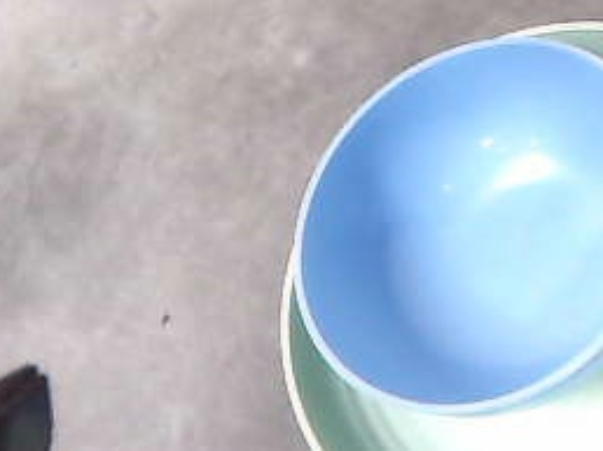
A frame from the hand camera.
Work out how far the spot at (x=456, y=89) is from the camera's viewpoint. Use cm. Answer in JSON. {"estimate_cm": 39}
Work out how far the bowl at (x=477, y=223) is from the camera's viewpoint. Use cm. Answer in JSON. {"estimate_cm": 41}
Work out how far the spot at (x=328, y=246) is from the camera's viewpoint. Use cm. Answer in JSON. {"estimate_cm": 38}
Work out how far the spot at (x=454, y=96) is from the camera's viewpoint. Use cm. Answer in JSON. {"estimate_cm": 39}
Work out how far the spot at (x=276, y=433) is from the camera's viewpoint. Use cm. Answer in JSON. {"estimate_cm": 42}
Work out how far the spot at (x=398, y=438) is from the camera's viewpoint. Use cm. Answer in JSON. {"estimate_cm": 39}
